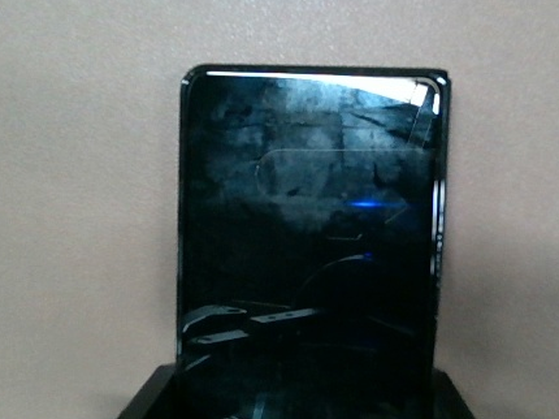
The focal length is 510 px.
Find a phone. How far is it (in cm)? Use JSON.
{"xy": [313, 167], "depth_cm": 13.2}
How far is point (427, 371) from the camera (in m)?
0.135
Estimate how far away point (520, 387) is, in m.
0.146
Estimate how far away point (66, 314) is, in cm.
15.2
